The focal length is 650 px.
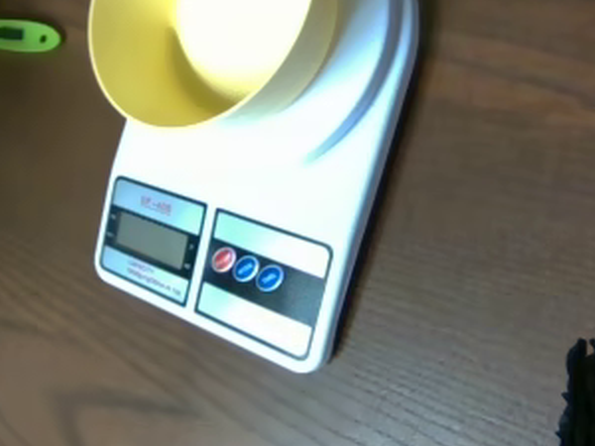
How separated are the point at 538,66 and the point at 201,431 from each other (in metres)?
0.24

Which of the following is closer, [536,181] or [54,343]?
[536,181]

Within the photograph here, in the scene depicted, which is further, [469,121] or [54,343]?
[54,343]

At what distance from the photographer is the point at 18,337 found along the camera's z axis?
41.3cm

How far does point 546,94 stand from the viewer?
28.0cm

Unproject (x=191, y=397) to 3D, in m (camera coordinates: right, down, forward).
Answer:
(-0.058, 0.094, 0.345)

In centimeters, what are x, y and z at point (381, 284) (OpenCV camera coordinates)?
(3.7, 2.8, 30.3)

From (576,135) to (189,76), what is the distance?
17.4 centimetres

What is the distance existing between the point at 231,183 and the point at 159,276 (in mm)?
67

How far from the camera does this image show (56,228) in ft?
1.34

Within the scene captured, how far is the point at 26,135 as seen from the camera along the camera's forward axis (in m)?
0.43

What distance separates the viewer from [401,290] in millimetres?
298

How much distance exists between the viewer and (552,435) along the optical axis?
0.27 meters

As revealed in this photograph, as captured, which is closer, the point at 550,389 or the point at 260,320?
the point at 550,389

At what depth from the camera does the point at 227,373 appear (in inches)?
13.21

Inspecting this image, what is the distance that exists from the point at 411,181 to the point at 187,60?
124 millimetres

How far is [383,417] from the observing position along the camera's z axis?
29.6 centimetres

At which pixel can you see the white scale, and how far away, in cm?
(284, 205), 30.4 cm
